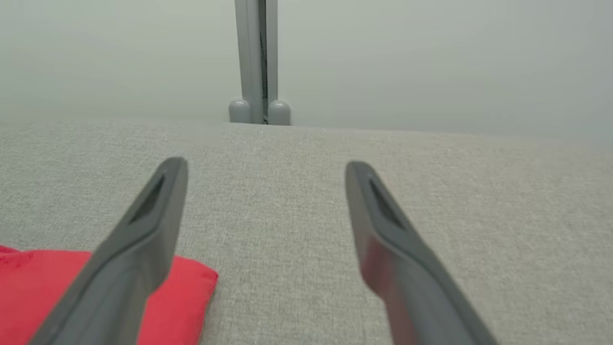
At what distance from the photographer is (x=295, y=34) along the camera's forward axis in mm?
623

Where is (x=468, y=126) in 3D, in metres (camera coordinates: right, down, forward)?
(0.270, -0.079, 0.697)

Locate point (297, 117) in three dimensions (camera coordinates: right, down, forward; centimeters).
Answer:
(-1.7, -9.9, 71.4)

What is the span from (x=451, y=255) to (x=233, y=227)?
0.146 metres

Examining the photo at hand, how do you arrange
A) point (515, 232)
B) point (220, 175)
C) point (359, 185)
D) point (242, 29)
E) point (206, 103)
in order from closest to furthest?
point (359, 185), point (515, 232), point (220, 175), point (242, 29), point (206, 103)

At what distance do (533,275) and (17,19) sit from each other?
804 millimetres

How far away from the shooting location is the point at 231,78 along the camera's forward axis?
679mm

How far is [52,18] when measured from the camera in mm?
627

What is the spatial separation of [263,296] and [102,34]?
0.597 meters

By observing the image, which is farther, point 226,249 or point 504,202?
point 504,202

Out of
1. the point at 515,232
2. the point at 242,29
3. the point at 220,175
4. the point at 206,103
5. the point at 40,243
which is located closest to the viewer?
the point at 40,243

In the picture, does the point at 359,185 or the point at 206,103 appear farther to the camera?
the point at 206,103

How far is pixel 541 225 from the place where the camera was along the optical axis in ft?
0.990

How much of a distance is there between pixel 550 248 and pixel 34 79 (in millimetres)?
822

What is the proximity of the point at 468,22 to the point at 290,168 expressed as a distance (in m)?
0.411

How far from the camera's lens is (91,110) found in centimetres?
73.7

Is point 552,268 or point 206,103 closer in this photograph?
point 552,268

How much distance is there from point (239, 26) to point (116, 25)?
20.9cm

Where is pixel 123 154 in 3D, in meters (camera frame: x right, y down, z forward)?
(-0.168, -0.017, 0.358)

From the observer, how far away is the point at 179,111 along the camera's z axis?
72.3 centimetres

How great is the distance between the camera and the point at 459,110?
680 mm

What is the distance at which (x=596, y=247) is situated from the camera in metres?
0.288

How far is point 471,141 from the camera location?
1.334 ft
